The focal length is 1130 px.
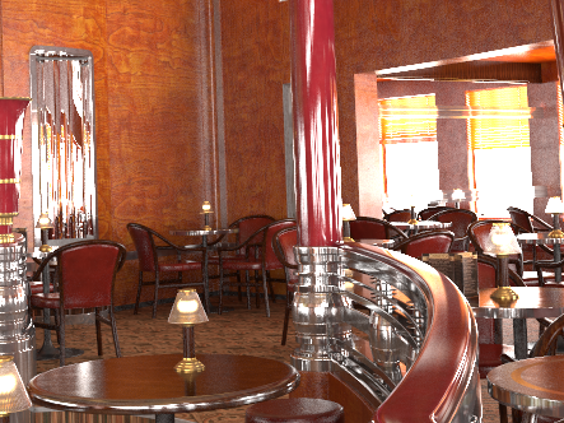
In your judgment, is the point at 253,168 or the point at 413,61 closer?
the point at 413,61

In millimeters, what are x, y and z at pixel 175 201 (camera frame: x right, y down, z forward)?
(-1041, -94, 10966)

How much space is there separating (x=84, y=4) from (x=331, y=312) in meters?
5.74

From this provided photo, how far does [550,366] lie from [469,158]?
8.67 m

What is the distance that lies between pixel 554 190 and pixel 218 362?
857 cm

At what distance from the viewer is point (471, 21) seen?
8.70 metres

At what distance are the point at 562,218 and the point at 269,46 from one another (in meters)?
3.51

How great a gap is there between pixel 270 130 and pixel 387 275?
7031 millimetres

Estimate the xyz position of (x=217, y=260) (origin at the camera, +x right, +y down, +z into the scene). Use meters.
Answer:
(-0.60, 0.44, 10.36)

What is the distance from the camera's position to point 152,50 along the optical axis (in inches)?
422

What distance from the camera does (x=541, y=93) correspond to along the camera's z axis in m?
11.8

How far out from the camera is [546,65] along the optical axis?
38.4 ft

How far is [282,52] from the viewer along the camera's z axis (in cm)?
1071

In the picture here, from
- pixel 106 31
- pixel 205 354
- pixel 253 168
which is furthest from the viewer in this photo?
pixel 253 168

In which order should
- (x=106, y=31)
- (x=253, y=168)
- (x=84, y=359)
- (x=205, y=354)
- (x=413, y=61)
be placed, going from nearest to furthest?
(x=205, y=354) < (x=84, y=359) < (x=413, y=61) < (x=106, y=31) < (x=253, y=168)

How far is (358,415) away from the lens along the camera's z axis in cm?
440

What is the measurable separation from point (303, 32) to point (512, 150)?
6898 mm

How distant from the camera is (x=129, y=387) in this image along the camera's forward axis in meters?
3.33

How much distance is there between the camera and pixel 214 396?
319 centimetres

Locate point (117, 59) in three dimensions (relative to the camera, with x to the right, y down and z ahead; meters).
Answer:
(-1.52, -1.41, 10.33)

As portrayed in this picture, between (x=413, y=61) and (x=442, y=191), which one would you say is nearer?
(x=413, y=61)

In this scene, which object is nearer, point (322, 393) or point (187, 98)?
point (322, 393)

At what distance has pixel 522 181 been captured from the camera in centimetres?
1159
